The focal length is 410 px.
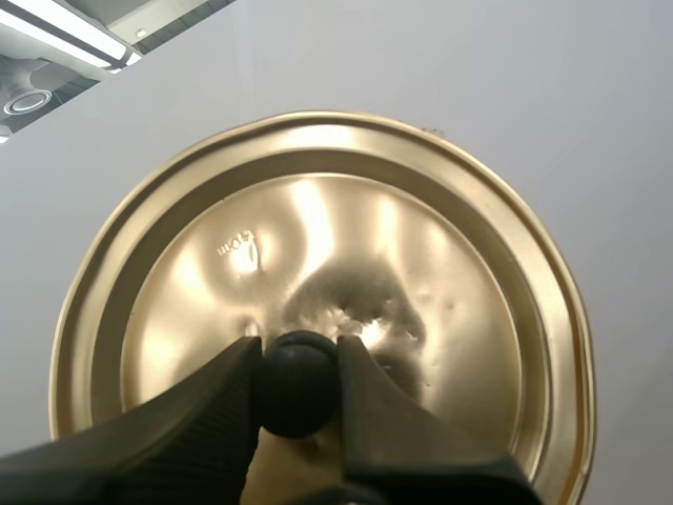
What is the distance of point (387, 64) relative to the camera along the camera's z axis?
0.332 metres

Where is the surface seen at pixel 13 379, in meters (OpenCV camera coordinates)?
(-0.267, 0.108, 0.330)

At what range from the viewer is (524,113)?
33.6 cm

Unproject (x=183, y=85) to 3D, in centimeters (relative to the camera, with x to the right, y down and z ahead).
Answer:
(-13.0, -13.3, 33.6)

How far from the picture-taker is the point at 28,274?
1.104 ft

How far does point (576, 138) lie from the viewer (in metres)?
0.340

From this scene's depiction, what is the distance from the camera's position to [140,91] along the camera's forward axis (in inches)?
13.30

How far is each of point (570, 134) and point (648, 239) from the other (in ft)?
0.345

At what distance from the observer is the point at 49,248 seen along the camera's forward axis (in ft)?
1.109

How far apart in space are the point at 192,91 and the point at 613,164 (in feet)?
1.150

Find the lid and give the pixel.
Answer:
(317, 233)

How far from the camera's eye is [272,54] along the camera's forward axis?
1.098ft

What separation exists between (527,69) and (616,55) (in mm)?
77

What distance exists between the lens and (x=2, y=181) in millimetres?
339

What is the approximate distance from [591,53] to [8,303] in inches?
20.46
